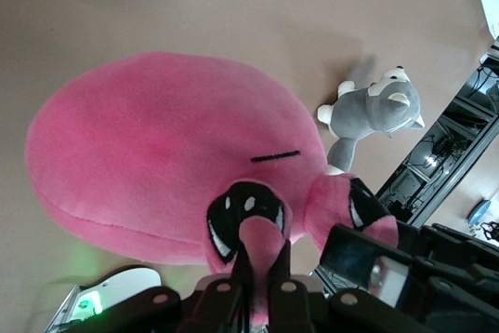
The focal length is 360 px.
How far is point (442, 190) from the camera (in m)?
1.702
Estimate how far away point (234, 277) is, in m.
0.126
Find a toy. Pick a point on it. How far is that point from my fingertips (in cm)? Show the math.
Where the fingertips would meet: pixel (264, 273), depth ≈ 16.4 cm
Toy: pixel (172, 161), depth ≈ 18.9 cm
Forward = object depth - fingertip depth = 18.9 - 16.4 = 2.5 cm
Right of the fingertips ≈ -5.0 cm
Down from the fingertips ≈ -4.9 cm
Total distance = sqrt(forward^2 + right^2 + down^2) = sqrt(2.5^2 + (-5.0)^2 + (-4.9)^2) = 7.4 cm
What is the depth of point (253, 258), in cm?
14.0
